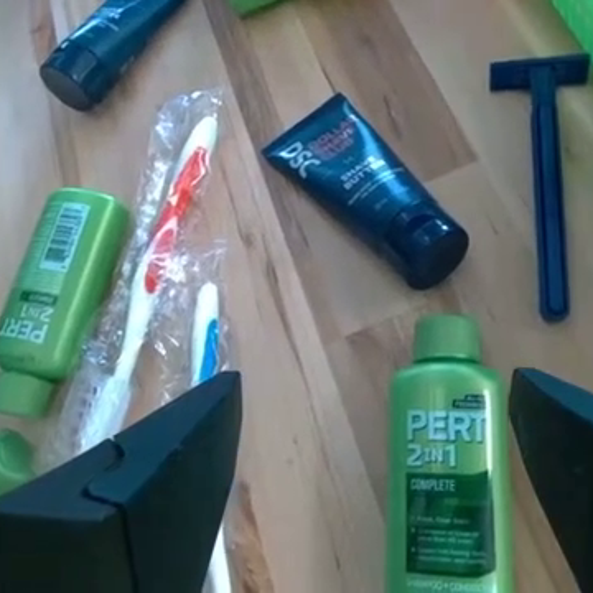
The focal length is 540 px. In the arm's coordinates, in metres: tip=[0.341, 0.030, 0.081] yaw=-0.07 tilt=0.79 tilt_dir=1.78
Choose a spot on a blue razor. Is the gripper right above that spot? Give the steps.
Blue razor: at (547, 182)
Spot straight below the gripper: (423, 431)
Error right in the picture: about 0.050 m
Error up in the picture: about 0.091 m
Picture right, in the arm's axes = (cos(yaw), sin(yaw)) = (cos(-0.07), sin(-0.07)) = (0.998, -0.070)
Picture up, in the arm's axes = (-sin(yaw), cos(yaw)) = (0.070, 0.998)
Move = error right * picture right + error up * picture up = 0.050 * (0.998, -0.070) + 0.091 * (0.070, 0.998) = (0.056, 0.087) m
New position = tip + move = (0.341, 0.030) + (0.056, 0.087) = (0.397, 0.117) m
Length of the move = sqrt(0.056^2 + 0.087^2) = 0.103 m
Lined up (within 0.02 m)? 0.103 >= 0.02, so no
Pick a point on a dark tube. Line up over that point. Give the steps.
Dark tube: at (364, 188)
Spot straight below the gripper: (423, 431)
Error right in the picture: about -0.016 m
Error up in the picture: about 0.089 m
Picture right, in the arm's axes = (cos(yaw), sin(yaw)) = (cos(-0.07), sin(-0.07)) = (0.998, -0.070)
Picture up, in the arm's axes = (-sin(yaw), cos(yaw)) = (0.070, 0.998)
Move = error right * picture right + error up * picture up = -0.016 * (0.998, -0.070) + 0.089 * (0.070, 0.998) = (-0.010, 0.090) m
New position = tip + move = (0.341, 0.030) + (-0.010, 0.090) = (0.331, 0.120) m
Length of the move = sqrt((-0.010)^2 + 0.090^2) = 0.091 m
Already lined up (within 0.02 m)? 0.091 >= 0.02, so no
